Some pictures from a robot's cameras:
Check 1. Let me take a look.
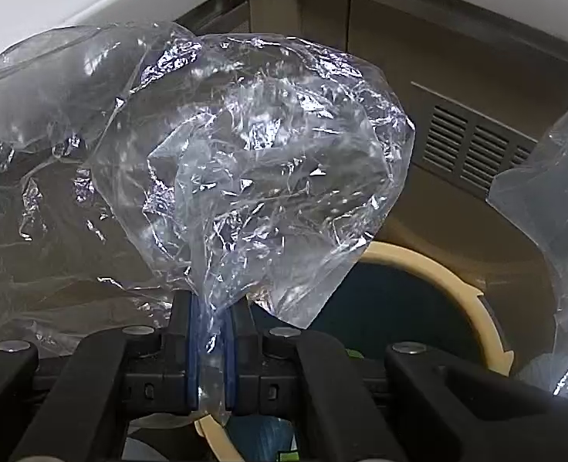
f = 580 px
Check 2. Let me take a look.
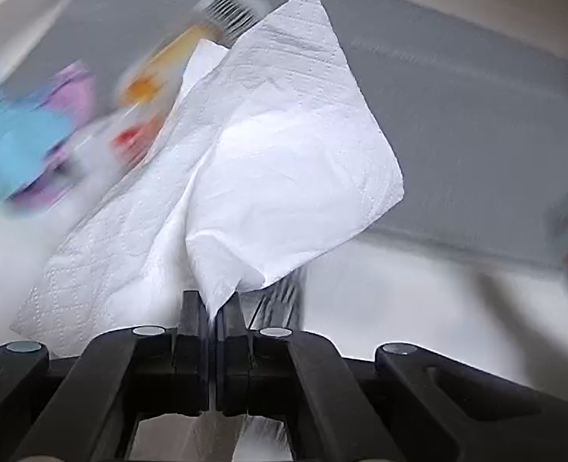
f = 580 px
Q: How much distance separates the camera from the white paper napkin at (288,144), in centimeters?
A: 15.6 centimeters
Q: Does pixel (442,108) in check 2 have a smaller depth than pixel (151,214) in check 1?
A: no
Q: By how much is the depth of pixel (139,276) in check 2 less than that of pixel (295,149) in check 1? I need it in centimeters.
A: 2.8 centimeters
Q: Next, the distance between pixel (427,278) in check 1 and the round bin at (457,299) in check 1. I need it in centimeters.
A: 3.7 centimeters
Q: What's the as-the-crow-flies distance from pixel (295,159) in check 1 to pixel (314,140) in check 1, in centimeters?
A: 0.9 centimeters
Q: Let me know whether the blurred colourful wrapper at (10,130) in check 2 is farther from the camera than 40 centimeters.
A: no
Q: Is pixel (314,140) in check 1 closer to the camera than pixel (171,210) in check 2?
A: no
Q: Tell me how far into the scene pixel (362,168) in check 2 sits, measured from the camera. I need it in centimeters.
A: 16.3 centimeters
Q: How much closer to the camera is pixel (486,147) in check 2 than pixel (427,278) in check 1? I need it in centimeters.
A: 20.7 centimeters
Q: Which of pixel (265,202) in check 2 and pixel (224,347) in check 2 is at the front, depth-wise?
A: pixel (224,347) in check 2
